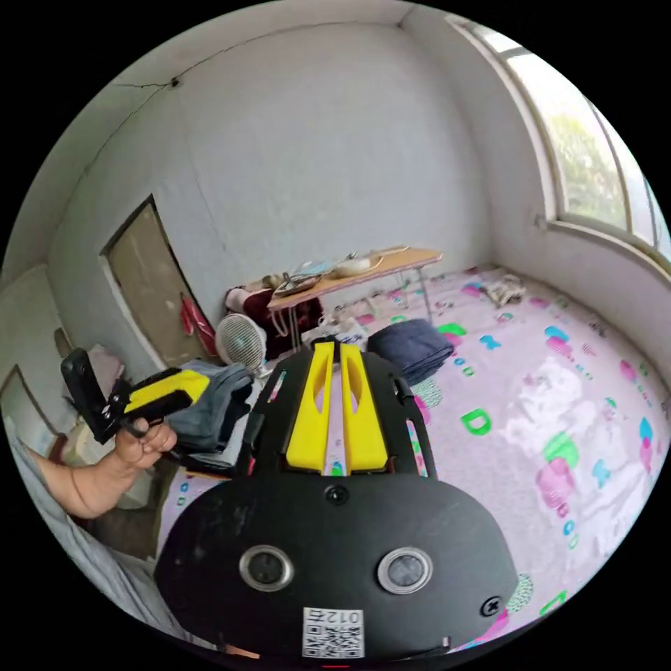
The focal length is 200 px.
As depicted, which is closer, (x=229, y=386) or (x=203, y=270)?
(x=229, y=386)

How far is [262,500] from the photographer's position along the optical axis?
41 mm

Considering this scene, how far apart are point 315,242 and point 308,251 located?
0.073m

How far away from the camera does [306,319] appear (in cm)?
106.5

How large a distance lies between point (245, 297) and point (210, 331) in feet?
2.018

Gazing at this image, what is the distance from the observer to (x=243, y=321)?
0.683 meters

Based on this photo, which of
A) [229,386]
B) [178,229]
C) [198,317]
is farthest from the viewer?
[198,317]

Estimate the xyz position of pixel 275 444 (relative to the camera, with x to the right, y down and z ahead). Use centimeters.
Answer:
(-2.1, 3.6, 6.2)

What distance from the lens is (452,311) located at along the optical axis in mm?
904

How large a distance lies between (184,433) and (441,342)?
30.21 inches

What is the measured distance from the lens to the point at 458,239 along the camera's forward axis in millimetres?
1149

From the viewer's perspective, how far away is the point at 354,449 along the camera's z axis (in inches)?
2.48

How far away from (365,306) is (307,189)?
78.7cm

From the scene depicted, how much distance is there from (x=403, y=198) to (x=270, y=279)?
96.6 centimetres

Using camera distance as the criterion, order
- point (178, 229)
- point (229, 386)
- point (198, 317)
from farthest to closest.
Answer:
point (198, 317) → point (178, 229) → point (229, 386)

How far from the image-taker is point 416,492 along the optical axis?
0.141ft

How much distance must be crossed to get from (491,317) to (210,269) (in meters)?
1.654

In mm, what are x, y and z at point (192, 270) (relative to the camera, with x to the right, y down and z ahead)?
(-967, -490, 1083)

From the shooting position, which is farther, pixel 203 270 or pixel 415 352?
pixel 203 270

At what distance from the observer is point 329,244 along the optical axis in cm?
110.9

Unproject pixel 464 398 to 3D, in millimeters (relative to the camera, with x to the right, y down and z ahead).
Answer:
(398, 173, 509)

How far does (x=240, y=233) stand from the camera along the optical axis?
99.9cm

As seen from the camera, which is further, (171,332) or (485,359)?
(171,332)
